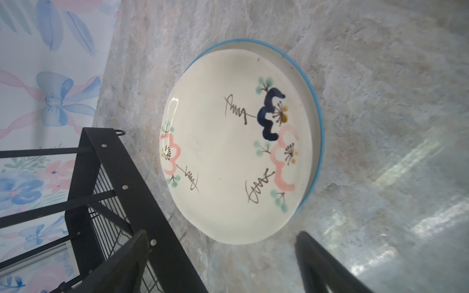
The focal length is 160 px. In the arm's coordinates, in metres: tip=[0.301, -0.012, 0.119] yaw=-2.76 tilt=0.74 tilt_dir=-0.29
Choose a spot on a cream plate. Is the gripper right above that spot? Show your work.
Cream plate: at (240, 154)
Where the gripper would land: (270, 197)
Gap right in the image ≈ -0.038 m
Gap up in the image ≈ 0.039 m
Image right, in the arm's axes = (cos(yaw), sin(yaw)) = (cos(-2.76), sin(-2.76)) = (-0.928, -0.372)
Image up, in the arm's axes = (-sin(yaw), cos(yaw)) = (0.372, -0.928)
Move = gap right · image right + gap up · image up = -0.038 · (-0.928, -0.372) + 0.039 · (0.372, -0.928) = (0.050, -0.022) m
New position = tip + move = (0.301, -0.012) + (0.050, -0.022) = (0.351, -0.034) m
Length of the move = √(0.050² + (-0.022)²) = 0.055 m
Lined up (within 0.02 m)? 0.055 ≥ 0.02, so no
